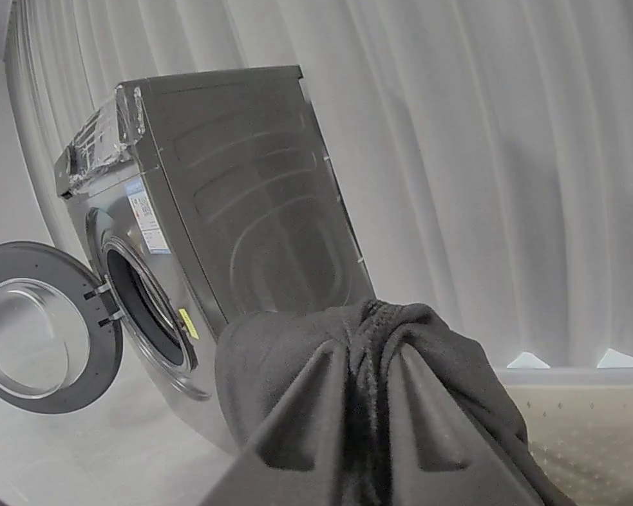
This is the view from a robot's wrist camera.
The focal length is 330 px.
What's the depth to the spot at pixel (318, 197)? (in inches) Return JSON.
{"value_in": 26.9}

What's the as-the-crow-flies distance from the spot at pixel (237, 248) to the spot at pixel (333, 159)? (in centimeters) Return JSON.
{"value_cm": 30.9}

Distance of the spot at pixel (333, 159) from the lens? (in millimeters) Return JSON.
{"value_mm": 707}

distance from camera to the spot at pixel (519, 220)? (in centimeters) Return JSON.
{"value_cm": 58.0}

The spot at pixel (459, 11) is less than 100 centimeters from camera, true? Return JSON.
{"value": true}

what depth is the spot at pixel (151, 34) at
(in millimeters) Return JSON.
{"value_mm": 922}

